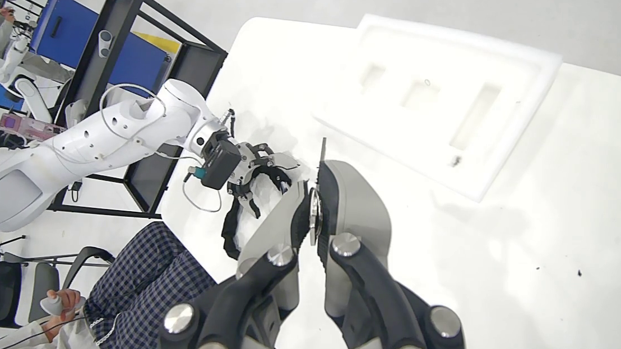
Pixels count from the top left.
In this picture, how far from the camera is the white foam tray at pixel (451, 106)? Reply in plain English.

The camera is 378mm from the white foam tray at pixel (451, 106).

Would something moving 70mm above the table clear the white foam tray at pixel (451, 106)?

yes

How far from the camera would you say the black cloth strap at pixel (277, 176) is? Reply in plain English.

Roughly 520mm from the viewpoint.

